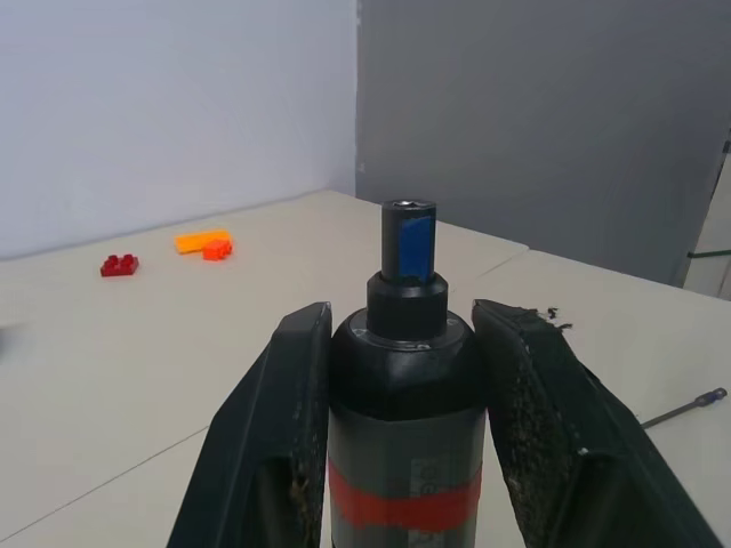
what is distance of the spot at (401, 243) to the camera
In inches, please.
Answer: The depth is 3.2 in.
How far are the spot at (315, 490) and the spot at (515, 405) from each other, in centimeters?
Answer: roughly 3.5 cm
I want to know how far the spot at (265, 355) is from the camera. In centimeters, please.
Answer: It's 7.4 cm away.
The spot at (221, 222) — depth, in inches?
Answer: About 25.9 in.
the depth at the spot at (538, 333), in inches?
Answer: Around 2.9 in.
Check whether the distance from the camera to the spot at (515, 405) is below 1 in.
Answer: no
